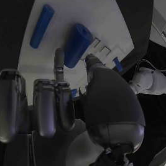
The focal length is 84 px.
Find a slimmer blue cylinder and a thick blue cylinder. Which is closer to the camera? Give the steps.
Slimmer blue cylinder: at (41, 25), depth ~ 8.5 cm
Thick blue cylinder: at (76, 45), depth ~ 11.4 cm
Comparison: 8.5 < 11.4
Closer: slimmer blue cylinder
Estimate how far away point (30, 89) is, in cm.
19.8
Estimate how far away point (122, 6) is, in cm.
12.4
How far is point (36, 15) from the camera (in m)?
0.086
